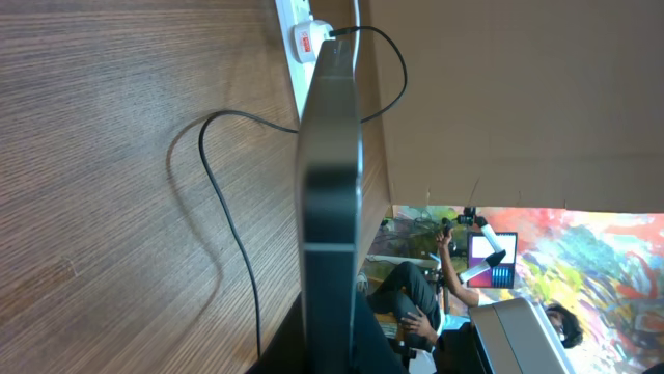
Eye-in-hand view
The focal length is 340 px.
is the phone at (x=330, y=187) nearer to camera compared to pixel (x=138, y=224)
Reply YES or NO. YES
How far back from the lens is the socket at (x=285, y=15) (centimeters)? 43.4 centimeters
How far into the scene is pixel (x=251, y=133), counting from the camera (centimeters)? 39.7 centimeters
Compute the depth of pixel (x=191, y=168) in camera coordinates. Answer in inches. 12.5 inches
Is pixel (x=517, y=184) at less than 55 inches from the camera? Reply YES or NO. YES
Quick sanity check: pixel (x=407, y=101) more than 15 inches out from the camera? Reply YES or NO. YES
